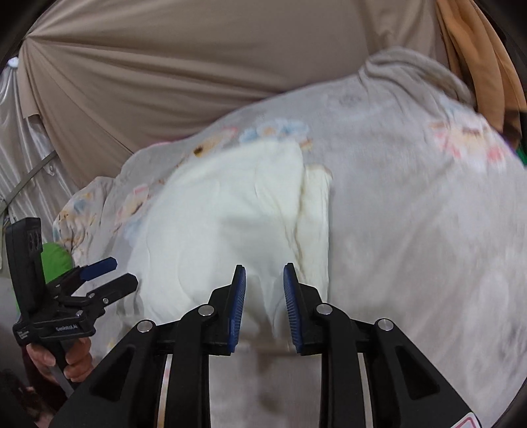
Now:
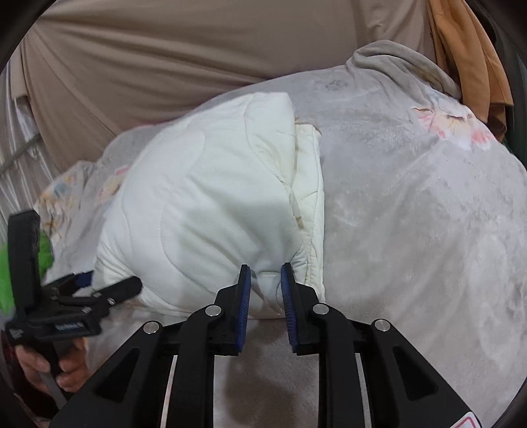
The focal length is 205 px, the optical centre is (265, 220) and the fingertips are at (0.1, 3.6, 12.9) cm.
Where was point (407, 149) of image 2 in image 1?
[421, 175]
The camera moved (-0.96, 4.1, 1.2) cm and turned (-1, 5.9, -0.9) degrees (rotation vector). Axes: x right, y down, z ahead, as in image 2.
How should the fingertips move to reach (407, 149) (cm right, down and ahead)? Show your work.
Same point in image 1: (421, 175)
Lens distortion: too large to triangulate
Depth ≈ 23.1 cm
Right of the camera ≈ 20.7 cm
Down from the camera ≈ -10.4 cm
From the fingertips = (right, down, depth) - fingertips = (20.7, -10.4, 23.1) - (0.1, 3.6, 12.9) = (20.6, -14.0, 10.2) cm
Would the fingertips close on that exact spot? no
